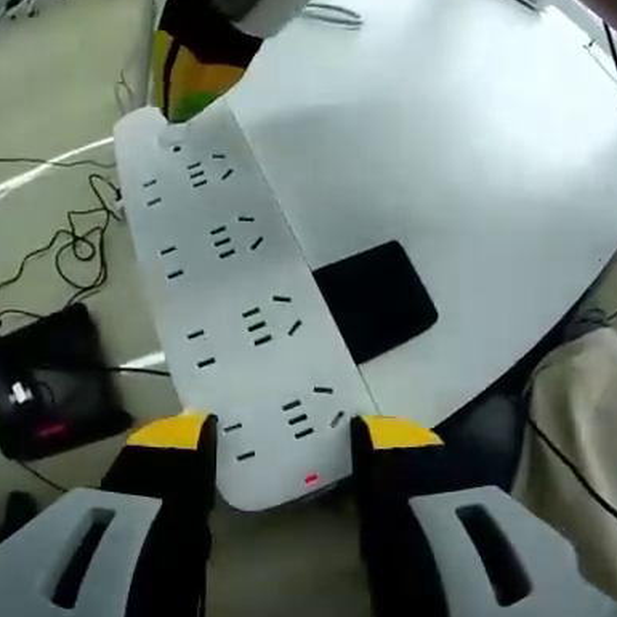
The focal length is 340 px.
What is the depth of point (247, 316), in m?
0.14
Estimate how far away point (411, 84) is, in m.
0.25
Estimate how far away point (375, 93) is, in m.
0.23
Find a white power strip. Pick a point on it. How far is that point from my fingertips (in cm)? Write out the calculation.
Where the fingertips would meet: at (270, 390), depth ≈ 12.4 cm
White power strip: at (252, 345), depth ≈ 13.5 cm
Ahead = object depth - fingertip depth = 13.5 - 12.4 = 1.1 cm
Right of the fingertips ≈ -0.8 cm
Down from the fingertips ≈ -1.6 cm
Distance = √(ahead² + right² + down²) = √(1.1² + (-0.8)² + (-1.6)²) = 2.1 cm
